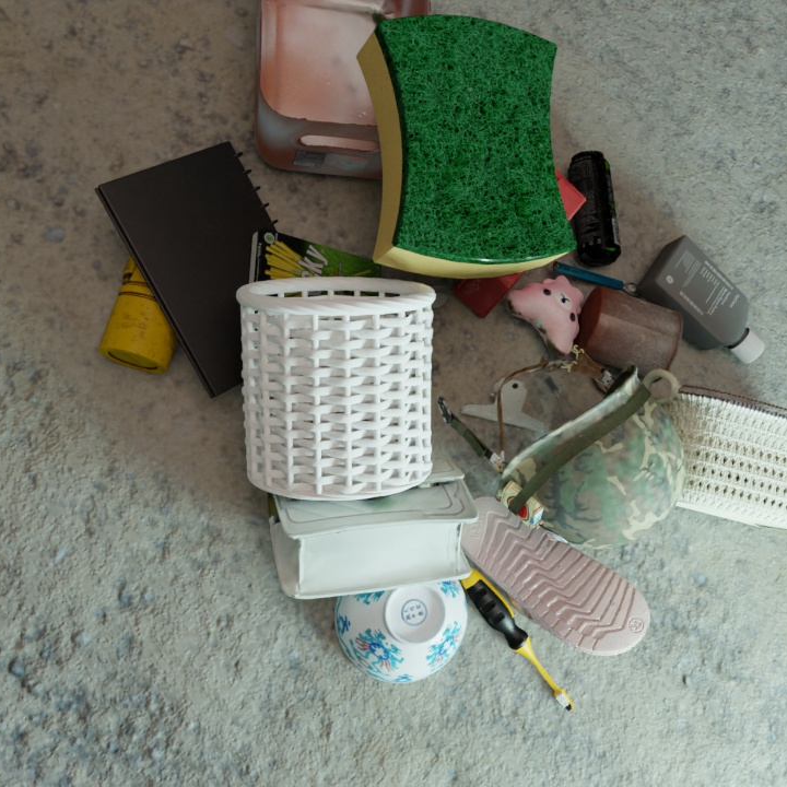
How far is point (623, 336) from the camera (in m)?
1.143
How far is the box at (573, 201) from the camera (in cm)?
114.7
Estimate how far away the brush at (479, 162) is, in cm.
102.1
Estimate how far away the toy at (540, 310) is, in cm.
118.9
